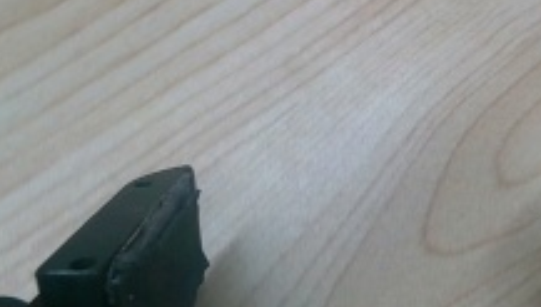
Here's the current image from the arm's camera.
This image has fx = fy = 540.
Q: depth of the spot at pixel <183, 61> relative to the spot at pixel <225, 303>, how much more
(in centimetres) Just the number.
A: 3.1
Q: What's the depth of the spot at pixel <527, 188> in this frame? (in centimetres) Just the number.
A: 10.6
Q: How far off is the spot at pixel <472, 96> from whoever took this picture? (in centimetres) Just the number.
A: 11.9
